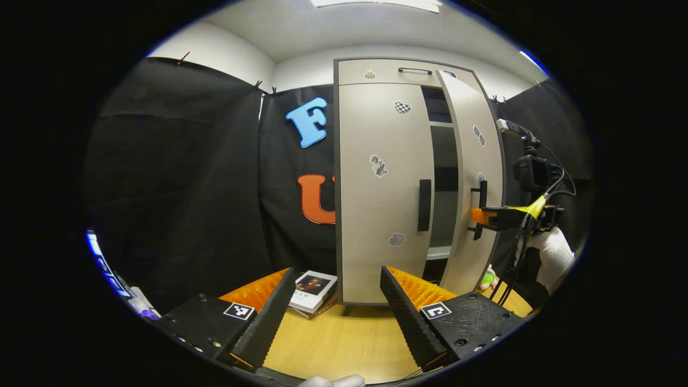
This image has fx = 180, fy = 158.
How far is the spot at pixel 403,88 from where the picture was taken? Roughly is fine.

38 cm.

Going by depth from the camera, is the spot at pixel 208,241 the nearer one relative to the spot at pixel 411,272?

No.

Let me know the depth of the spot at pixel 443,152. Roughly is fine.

64 cm.

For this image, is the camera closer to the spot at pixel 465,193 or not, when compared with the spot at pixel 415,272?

Yes.

